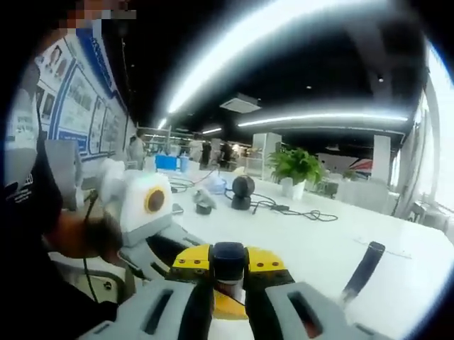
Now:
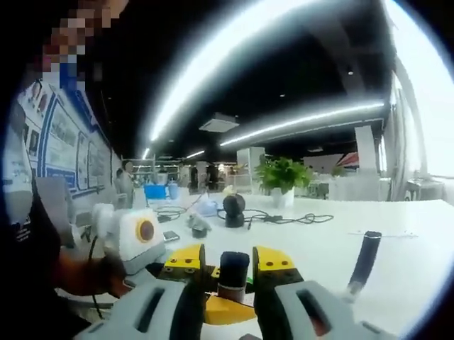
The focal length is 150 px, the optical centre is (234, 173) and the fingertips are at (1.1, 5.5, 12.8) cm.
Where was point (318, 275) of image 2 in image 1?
[314, 274]
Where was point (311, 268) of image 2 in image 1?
[310, 266]
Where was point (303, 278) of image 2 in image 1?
[294, 279]
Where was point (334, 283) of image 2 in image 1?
[328, 286]
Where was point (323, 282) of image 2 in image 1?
[316, 284]
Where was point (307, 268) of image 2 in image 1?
[306, 265]
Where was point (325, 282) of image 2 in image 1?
[318, 284]
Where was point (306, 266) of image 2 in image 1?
[305, 263]
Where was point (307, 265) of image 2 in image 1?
[306, 262]
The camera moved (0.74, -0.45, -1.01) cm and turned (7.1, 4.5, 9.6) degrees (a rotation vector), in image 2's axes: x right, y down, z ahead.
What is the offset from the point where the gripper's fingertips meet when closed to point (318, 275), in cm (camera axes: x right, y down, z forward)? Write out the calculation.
Match in image 1: (314, 274)
Lens distortion: too large to triangulate
Depth by eye: about 22.1 cm
Right of the camera: about 17.5 cm
Down from the camera: about 21.1 cm
Offset = (right, down, depth) - fingertips = (17.5, 21.1, 22.1) - (1.1, 5.5, 12.8) = (16.4, 15.6, 9.3) cm
Would closing now pinch that exact spot? no
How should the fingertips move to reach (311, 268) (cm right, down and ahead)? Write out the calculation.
Match in image 1: (310, 266)
Lens distortion: too large to triangulate
Depth by eye: about 25.3 cm
Right of the camera: about 17.4 cm
Down from the camera: about 21.2 cm
Offset = (right, down, depth) - fingertips = (17.4, 21.2, 25.3) - (1.1, 5.5, 12.8) = (16.3, 15.7, 12.5) cm
Would closing now pinch that exact spot? no
